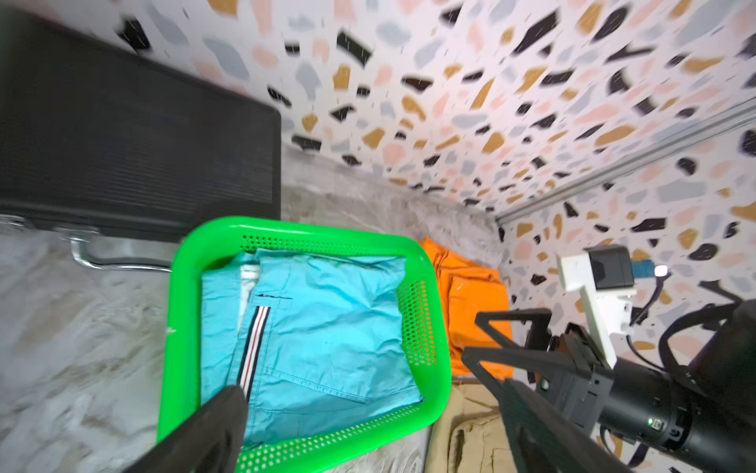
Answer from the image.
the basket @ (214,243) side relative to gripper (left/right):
left
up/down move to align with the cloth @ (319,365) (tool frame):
down by 0.219 m
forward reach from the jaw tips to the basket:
0.194 m
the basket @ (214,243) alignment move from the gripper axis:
left by 0.175 m and down by 0.046 m
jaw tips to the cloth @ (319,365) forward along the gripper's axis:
0.189 m
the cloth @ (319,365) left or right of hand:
left
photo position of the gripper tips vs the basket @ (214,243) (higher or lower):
lower
